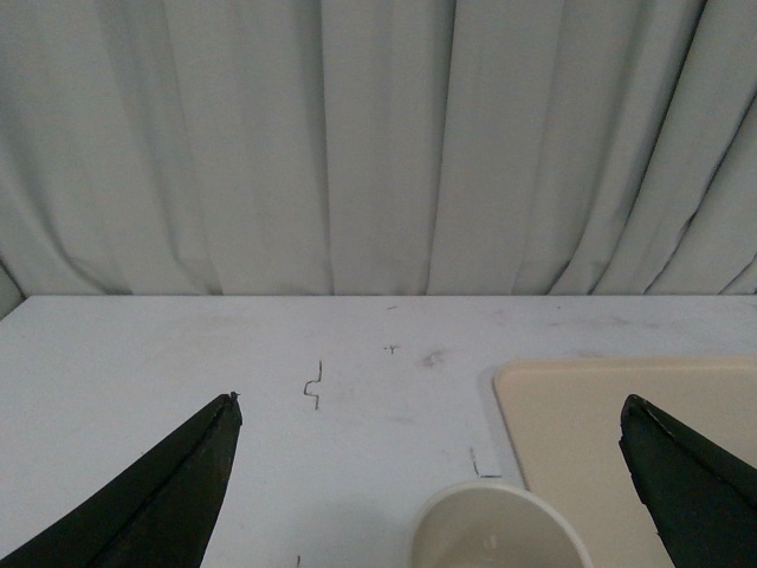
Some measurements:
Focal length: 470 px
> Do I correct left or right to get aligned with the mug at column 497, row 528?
I'd say right.
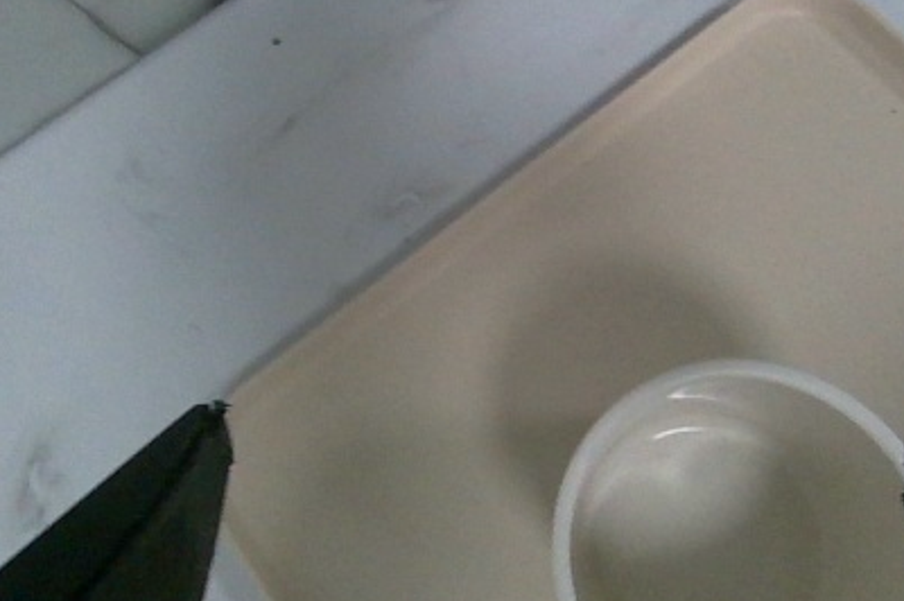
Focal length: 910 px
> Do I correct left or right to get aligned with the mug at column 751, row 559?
I'd say right.
